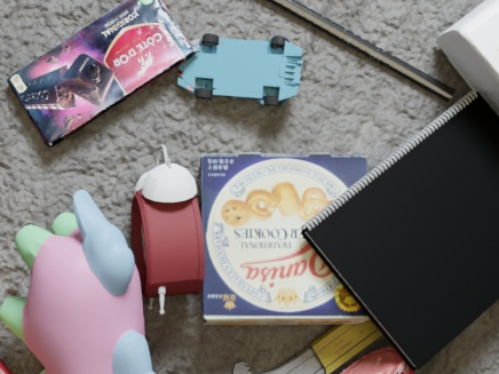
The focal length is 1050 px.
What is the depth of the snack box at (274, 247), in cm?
89.9
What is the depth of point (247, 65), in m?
0.904
